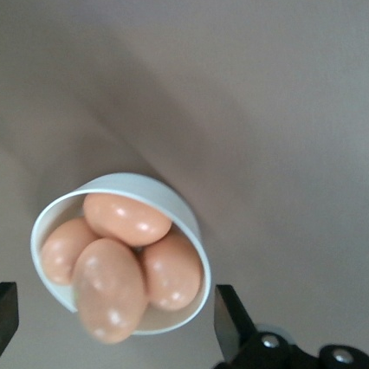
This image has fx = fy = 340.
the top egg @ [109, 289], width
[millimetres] 43mm
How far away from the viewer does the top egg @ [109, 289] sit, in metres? 0.193m
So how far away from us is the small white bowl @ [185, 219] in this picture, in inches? 8.1in
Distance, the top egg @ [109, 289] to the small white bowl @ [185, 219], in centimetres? 6.1cm
